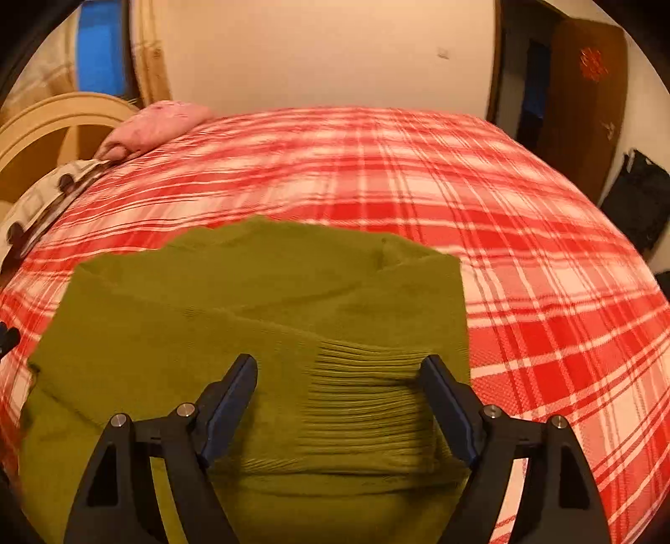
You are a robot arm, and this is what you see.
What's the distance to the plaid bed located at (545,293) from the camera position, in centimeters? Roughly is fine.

19cm, roughly.

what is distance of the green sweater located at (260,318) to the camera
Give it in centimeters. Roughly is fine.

Roughly 17cm.

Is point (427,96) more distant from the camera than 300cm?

No

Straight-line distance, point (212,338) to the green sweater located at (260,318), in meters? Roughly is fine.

Just about 0.04m.

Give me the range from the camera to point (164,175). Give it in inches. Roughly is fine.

17in from the camera.

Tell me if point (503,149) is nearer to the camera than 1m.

Yes

